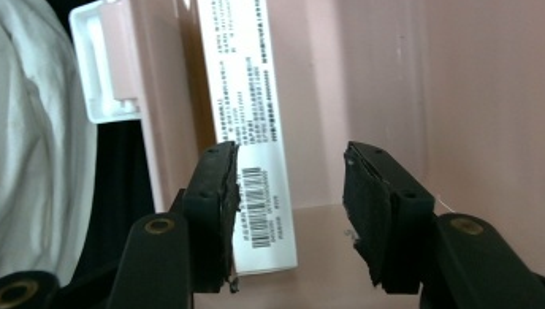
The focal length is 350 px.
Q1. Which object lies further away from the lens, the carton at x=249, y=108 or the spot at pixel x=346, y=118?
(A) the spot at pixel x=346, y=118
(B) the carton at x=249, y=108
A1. A

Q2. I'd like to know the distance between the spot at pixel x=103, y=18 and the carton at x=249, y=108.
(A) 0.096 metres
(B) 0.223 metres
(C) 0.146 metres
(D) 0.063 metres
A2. D

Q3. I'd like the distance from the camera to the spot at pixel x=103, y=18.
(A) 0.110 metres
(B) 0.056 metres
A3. A

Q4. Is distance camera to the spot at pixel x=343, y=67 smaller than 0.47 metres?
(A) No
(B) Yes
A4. B

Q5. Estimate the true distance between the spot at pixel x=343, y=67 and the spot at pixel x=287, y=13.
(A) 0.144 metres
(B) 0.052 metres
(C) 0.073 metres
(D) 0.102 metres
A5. B

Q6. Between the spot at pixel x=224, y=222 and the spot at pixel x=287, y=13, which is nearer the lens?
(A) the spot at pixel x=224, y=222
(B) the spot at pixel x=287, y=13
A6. A

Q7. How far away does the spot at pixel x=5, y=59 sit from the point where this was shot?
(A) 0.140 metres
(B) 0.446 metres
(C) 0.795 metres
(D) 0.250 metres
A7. D

